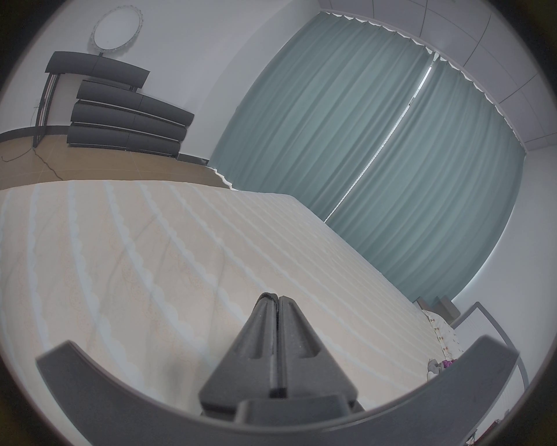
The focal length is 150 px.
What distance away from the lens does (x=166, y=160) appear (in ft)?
4.288

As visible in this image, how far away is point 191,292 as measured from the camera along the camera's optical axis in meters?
0.172

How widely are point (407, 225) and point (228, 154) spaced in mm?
2053

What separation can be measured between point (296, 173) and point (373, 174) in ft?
2.298

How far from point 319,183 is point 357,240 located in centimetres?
63.3

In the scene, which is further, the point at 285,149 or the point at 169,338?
the point at 285,149

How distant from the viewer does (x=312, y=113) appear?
4.093ft

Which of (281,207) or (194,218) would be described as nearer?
(194,218)

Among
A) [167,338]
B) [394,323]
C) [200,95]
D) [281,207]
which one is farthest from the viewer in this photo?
[200,95]

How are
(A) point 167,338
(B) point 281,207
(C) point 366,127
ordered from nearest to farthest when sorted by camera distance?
(A) point 167,338 < (B) point 281,207 < (C) point 366,127

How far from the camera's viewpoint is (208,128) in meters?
1.497

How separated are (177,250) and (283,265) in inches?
9.06

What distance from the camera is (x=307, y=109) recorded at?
1.260 meters

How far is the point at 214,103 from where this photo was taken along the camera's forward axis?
1.314m

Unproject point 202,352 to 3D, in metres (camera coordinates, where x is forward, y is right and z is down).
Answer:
(0.119, -0.082, 0.140)

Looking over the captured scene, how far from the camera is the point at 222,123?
1.569 meters

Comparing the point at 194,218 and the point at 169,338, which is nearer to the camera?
the point at 169,338

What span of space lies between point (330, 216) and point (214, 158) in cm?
160.1

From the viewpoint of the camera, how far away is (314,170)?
1.339 meters

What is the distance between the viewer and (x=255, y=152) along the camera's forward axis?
61.24 inches

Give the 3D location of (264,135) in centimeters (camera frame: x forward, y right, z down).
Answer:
(148.3, -15.1, -94.9)

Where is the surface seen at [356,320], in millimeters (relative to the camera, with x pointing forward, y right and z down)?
(320, 203, 255)

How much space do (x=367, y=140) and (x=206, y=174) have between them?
68.42 inches
